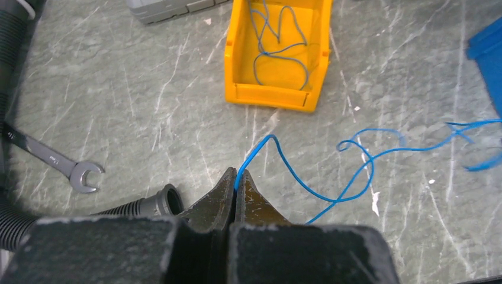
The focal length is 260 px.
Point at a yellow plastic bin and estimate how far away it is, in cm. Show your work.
Position in the image: (288, 90)
Opposite edges: (225, 51), (329, 56)
Apparent size = sqrt((329 - 225)^2 + (56 - 51)^2) = 104 px
Real size: about 12.2 cm
Distance from the camera = focal length * real size / apparent size = 260 * 12.2 / 104 = 30.5 cm
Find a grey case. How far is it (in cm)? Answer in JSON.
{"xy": [150, 11], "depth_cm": 36.1}
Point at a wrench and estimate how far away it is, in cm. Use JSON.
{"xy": [76, 170], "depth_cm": 35.2}
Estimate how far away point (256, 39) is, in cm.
37.9
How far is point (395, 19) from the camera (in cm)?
38.7
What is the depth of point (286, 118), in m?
0.367
